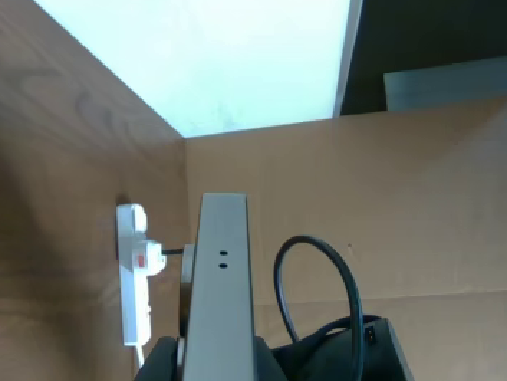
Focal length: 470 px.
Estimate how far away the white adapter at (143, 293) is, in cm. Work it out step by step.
Real size ≈ 20.4 cm
Endpoints: (138, 205), (147, 341)
Size in pixels = √((147 - 138)² + (341 - 205)²) = 136 px
Distance from the camera = focal length · real size / size in pixels = 470 · 20.4 / 136 = 70.5 cm
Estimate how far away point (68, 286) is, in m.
0.535
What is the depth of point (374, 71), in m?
1.011
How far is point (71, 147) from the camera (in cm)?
57.6
